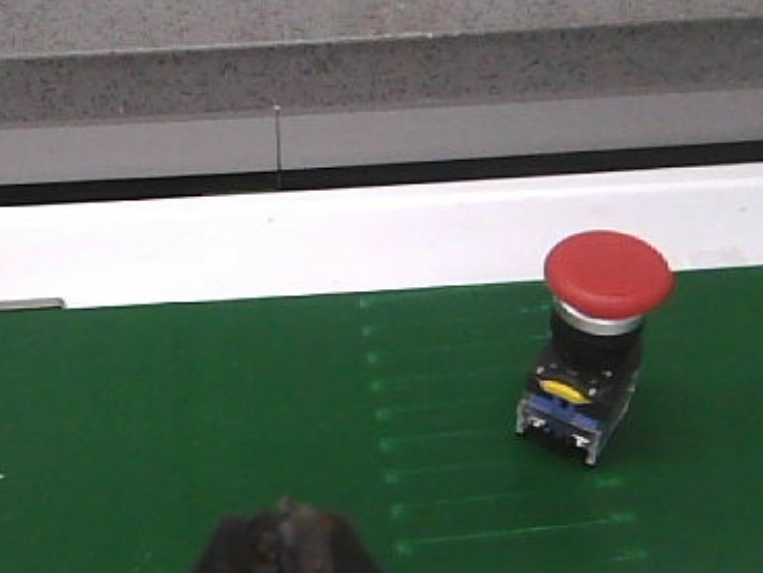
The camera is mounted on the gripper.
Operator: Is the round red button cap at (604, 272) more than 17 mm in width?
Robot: yes
